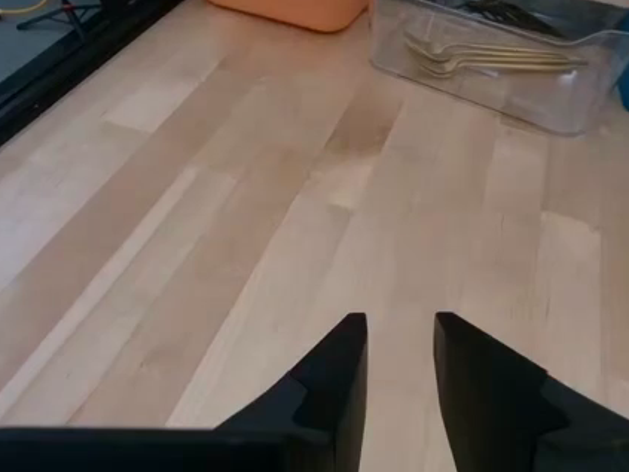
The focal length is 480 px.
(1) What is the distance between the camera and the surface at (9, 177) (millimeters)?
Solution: Approx. 385 mm.
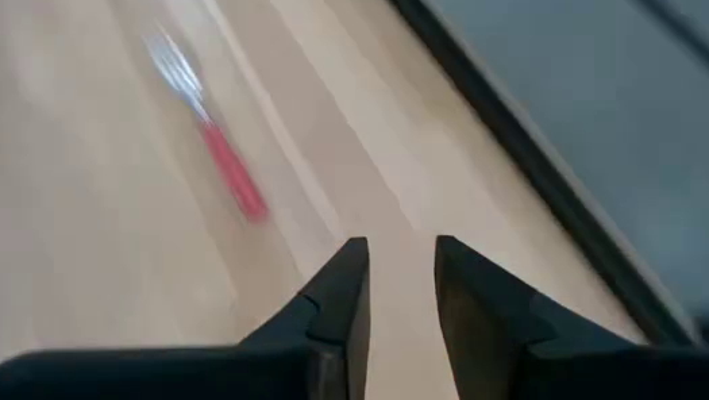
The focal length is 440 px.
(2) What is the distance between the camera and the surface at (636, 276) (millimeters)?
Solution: Approx. 316 mm.
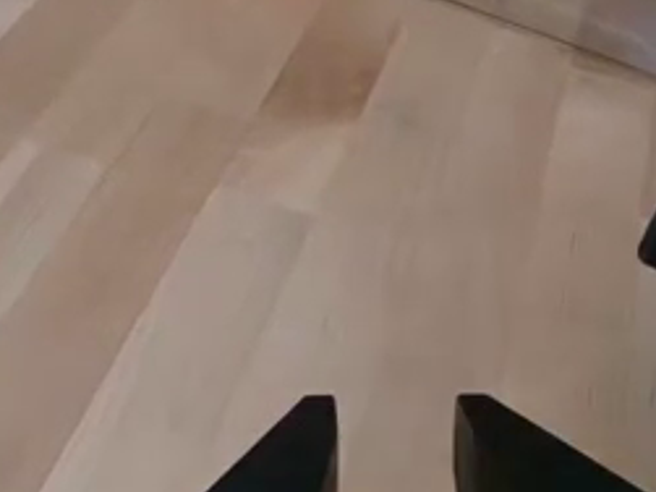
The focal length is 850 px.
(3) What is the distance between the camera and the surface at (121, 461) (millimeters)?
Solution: Approx. 289 mm.
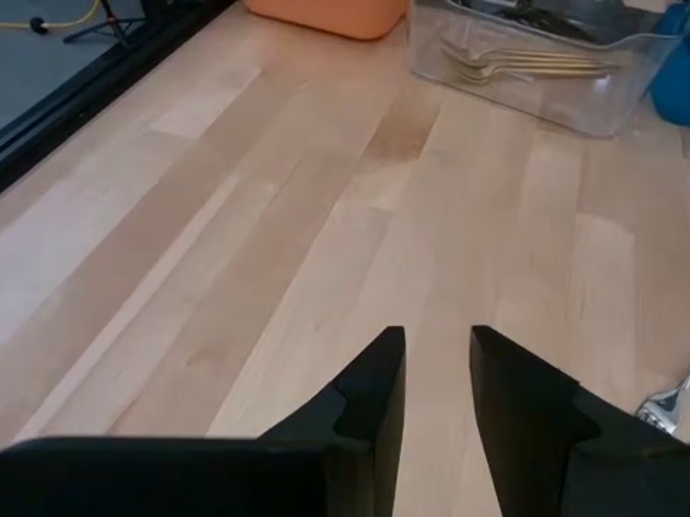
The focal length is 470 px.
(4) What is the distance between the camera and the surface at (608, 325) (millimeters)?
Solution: Approx. 302 mm.
